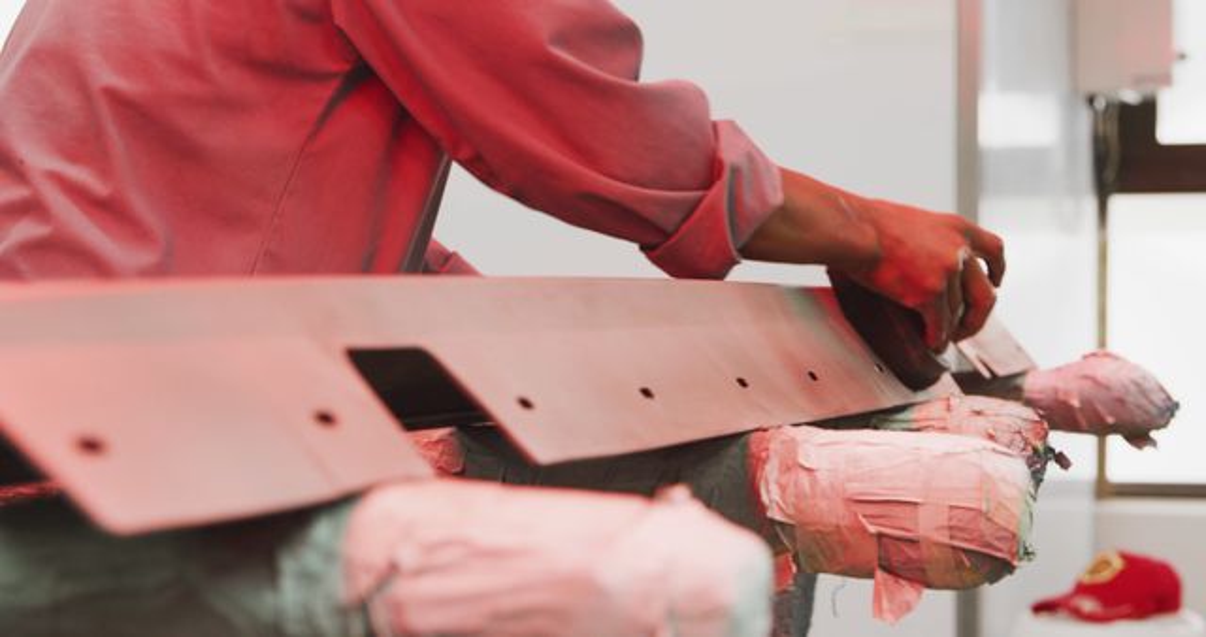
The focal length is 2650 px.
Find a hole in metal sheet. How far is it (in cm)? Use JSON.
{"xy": [417, 387], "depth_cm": 153.4}
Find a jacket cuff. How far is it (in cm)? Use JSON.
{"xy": [722, 212], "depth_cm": 184.6}
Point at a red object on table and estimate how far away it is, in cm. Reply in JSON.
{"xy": [1120, 590], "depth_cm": 461.3}
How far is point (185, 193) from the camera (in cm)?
187.7
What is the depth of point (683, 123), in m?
1.827
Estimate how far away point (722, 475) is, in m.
1.650
